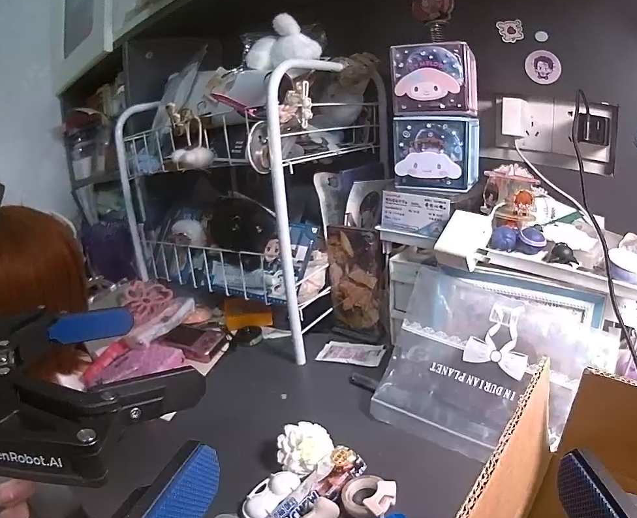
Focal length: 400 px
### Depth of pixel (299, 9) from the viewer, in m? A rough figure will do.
0.61 m

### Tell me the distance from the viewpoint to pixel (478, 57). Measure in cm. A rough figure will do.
49 cm

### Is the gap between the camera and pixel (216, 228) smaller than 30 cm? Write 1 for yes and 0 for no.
0

